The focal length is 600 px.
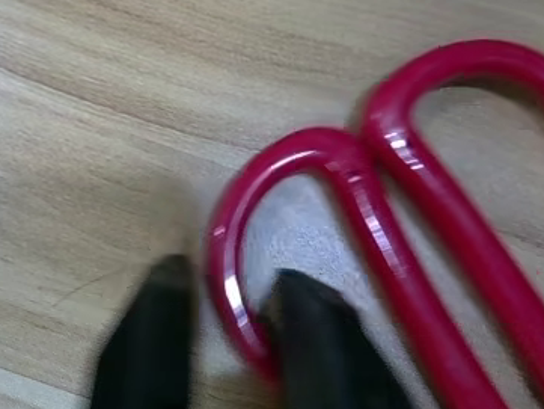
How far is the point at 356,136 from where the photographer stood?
0.432ft

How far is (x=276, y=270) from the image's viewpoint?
0.425 ft

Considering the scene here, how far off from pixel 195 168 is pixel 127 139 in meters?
0.016

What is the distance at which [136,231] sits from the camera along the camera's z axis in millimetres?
124

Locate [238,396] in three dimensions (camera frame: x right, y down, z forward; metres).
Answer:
(-0.008, 0.042, 0.129)

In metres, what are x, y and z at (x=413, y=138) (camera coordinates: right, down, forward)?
(0.029, -0.014, 0.129)

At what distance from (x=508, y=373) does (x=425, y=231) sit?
0.115ft

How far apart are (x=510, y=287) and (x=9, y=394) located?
0.106 meters

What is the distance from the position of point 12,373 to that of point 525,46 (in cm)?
12.7

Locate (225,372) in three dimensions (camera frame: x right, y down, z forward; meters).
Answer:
(-0.011, 0.037, 0.129)

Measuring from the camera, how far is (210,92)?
0.422 feet

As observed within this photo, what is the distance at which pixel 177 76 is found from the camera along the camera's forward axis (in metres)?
0.129

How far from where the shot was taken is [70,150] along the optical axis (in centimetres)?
12.5

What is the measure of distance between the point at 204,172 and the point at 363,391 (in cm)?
5.9

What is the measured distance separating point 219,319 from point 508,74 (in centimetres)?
7.9

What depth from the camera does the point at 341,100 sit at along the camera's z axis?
131mm

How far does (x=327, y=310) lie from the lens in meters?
0.107

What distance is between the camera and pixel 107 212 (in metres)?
0.124
